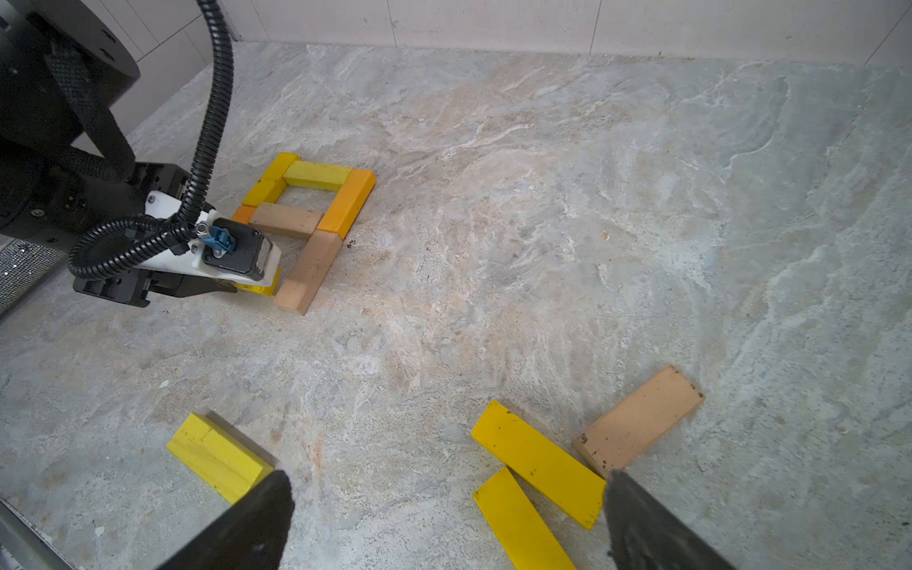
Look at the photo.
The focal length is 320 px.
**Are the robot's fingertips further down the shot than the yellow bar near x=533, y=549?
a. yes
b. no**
b.

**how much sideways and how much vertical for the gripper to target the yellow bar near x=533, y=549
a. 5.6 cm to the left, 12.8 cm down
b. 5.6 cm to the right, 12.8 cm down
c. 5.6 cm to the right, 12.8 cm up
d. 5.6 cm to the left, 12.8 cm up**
b.

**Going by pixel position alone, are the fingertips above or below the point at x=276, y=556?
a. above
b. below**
a.

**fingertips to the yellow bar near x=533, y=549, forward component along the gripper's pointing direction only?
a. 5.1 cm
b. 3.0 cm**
a.

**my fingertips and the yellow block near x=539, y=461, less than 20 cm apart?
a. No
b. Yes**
b.

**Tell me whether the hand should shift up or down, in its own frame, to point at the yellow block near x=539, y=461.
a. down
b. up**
a.

